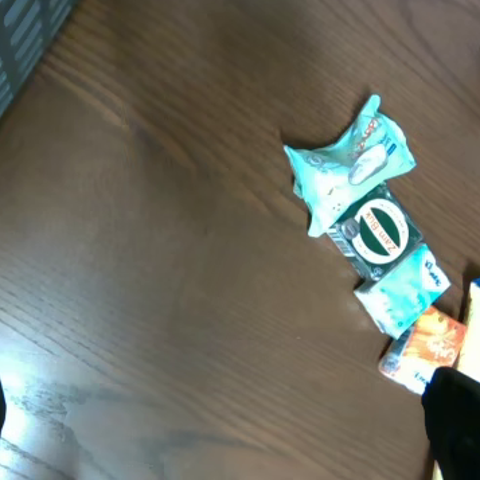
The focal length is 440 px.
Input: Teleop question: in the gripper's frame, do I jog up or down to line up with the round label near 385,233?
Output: To aim directly at the round label near 385,233, the end effector must shift, in its own frame, down.
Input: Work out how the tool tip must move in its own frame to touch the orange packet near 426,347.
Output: In the end effector's own frame, reaching the orange packet near 426,347 takes a move of 19.1 cm to the right, 18.2 cm down and 23.1 cm forward.
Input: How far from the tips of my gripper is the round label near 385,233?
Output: Distance is 32.2 cm.
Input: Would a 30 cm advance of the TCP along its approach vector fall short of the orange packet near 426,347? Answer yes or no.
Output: No
